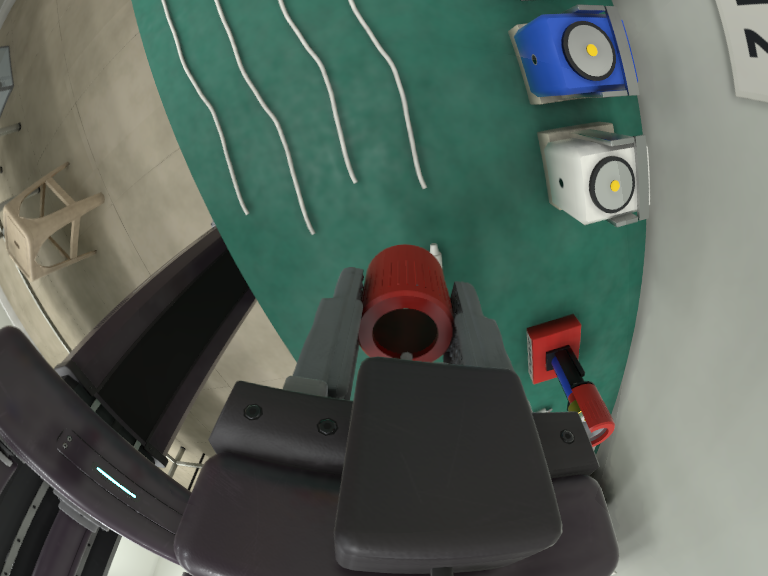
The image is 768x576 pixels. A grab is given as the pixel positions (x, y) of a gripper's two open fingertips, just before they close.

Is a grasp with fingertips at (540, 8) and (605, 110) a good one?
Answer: Yes

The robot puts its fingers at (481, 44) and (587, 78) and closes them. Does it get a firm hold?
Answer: No

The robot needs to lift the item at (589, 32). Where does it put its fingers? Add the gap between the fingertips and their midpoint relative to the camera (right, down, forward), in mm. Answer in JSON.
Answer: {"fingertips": [[561, 0], [587, 112]], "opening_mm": 85, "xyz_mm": [132, -159, 142]}

